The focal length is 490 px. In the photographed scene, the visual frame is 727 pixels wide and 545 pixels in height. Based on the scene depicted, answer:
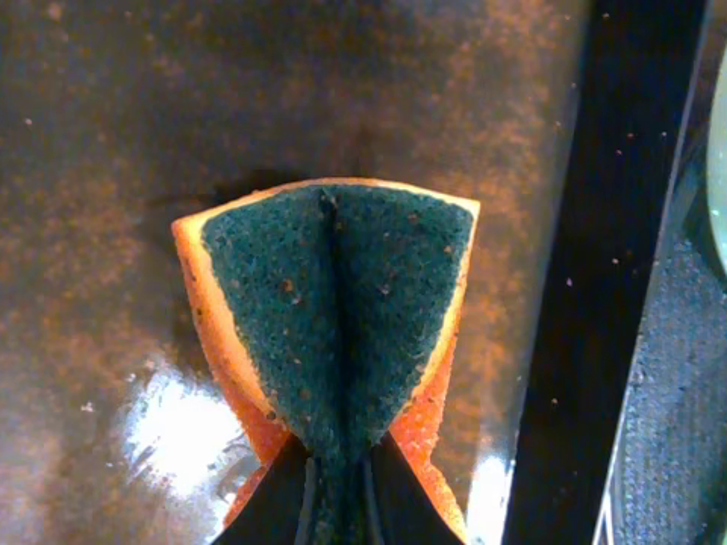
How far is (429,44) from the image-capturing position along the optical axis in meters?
0.145

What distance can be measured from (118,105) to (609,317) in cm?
14.5

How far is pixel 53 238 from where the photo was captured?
0.130 m

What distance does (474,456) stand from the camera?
165 millimetres

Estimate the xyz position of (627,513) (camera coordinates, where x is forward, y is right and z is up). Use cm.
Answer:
(18.2, 9.6, -8.8)

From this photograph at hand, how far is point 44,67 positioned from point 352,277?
106 mm

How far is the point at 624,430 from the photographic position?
178mm

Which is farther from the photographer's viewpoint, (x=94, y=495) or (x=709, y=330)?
(x=709, y=330)

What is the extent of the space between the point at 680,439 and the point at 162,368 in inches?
7.17

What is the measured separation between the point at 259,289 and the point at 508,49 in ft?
0.379

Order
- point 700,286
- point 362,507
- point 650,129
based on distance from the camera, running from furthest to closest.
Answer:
point 700,286, point 650,129, point 362,507

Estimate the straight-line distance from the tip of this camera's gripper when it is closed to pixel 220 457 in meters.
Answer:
0.069

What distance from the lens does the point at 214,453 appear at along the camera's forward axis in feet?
0.483

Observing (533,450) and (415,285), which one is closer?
(415,285)

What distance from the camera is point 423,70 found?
0.145 meters

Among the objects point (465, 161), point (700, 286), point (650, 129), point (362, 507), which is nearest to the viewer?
point (362, 507)

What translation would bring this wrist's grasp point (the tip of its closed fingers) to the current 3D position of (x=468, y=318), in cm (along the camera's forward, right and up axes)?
(6.3, 3.9, 1.9)

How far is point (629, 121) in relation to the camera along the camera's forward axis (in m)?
0.138

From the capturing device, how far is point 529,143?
155 mm

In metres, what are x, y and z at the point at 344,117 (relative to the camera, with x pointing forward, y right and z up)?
(0.142, -0.006, 0.045)

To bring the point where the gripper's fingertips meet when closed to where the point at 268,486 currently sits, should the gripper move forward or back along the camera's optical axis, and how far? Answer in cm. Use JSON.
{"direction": "back", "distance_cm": 2.8}

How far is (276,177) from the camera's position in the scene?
0.141 m

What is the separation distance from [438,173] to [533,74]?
4.2 cm

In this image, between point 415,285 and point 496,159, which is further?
point 496,159

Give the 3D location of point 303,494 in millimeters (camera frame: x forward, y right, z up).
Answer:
(67, -8, -31)

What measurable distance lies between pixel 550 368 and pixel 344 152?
0.092 metres

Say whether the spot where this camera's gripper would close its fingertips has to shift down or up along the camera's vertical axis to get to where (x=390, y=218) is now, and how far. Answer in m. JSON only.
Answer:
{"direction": "up", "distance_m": 0.043}
